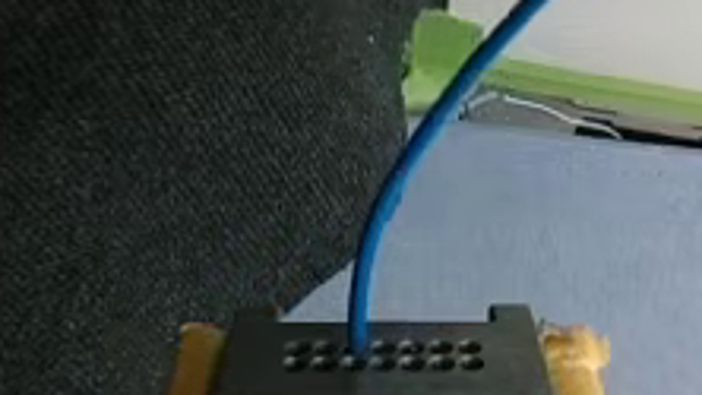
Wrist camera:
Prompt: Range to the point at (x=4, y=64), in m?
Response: That's 0.324 m.

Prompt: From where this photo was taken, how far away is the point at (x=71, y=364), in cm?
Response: The depth is 36.2 cm.

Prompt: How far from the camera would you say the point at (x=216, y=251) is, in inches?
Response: Approximately 16.0 in.

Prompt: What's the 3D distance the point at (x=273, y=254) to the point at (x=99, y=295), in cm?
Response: approx 8.6 cm

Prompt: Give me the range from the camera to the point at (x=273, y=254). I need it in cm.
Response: I'd estimate 42.7 cm.

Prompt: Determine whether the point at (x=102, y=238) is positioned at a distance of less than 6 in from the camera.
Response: no

